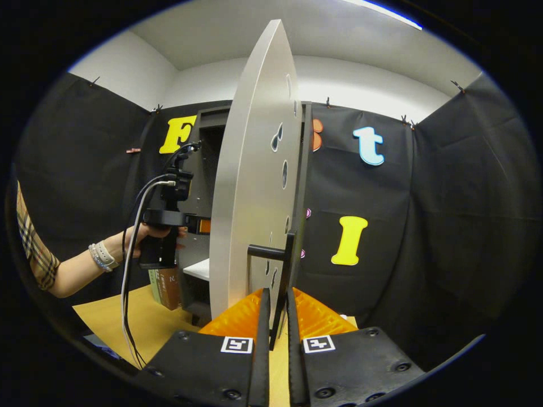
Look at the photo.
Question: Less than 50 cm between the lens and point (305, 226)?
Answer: No.

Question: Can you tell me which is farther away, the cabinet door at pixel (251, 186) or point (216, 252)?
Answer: The cabinet door at pixel (251, 186).

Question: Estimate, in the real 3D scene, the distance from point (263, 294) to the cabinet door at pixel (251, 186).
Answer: 8.8 cm.

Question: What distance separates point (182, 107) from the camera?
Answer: 100.5 cm.

